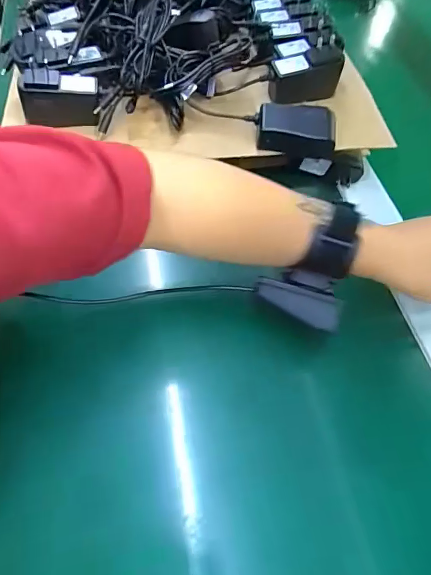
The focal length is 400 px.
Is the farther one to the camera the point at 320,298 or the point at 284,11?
the point at 284,11

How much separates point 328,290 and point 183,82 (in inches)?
9.46

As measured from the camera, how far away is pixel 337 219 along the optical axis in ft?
0.966

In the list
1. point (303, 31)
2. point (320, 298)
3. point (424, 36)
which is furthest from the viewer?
point (424, 36)

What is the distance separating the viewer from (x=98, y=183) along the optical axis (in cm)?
22.2

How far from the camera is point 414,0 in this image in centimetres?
82.0

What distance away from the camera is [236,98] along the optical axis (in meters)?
0.424

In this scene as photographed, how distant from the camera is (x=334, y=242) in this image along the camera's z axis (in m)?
0.289

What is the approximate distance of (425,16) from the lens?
827mm

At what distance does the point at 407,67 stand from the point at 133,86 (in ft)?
2.527

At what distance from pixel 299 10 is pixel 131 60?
21.2cm

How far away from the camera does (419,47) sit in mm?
857

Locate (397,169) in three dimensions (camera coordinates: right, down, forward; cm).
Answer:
(42.9, -28.4, 99.0)

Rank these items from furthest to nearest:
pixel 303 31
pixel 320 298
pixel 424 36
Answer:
1. pixel 424 36
2. pixel 303 31
3. pixel 320 298

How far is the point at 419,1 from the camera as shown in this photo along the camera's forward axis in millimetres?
818

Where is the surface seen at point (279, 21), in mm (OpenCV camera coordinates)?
(70, -297, 449)

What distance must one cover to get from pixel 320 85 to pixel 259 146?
98 mm

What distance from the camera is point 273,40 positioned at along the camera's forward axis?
1.436 feet

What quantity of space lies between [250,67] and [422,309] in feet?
1.014

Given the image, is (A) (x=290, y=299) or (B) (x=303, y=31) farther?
(B) (x=303, y=31)

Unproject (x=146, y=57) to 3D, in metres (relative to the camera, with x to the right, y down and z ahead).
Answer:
(-0.066, -0.216, 0.370)

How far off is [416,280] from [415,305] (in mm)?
80
